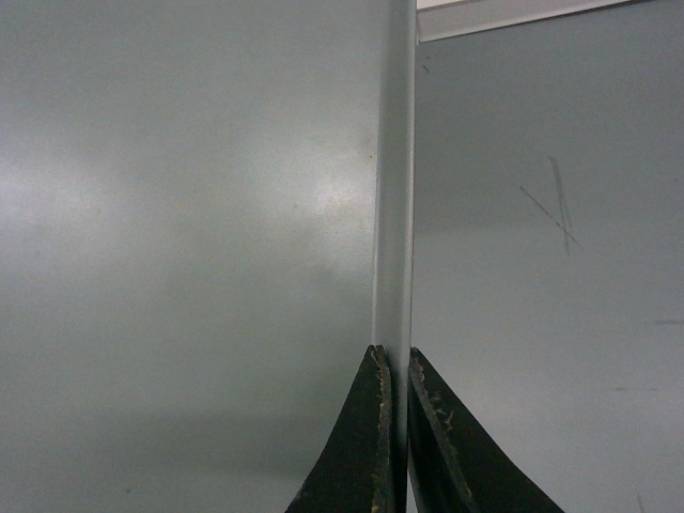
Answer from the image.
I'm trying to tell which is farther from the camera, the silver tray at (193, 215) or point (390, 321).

The silver tray at (193, 215)

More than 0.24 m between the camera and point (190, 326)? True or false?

False

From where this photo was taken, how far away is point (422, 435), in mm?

~75 mm

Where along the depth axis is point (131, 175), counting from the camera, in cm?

~12.7 cm

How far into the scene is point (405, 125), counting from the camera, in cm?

~11.6 cm

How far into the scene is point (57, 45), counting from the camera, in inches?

~5.6 in

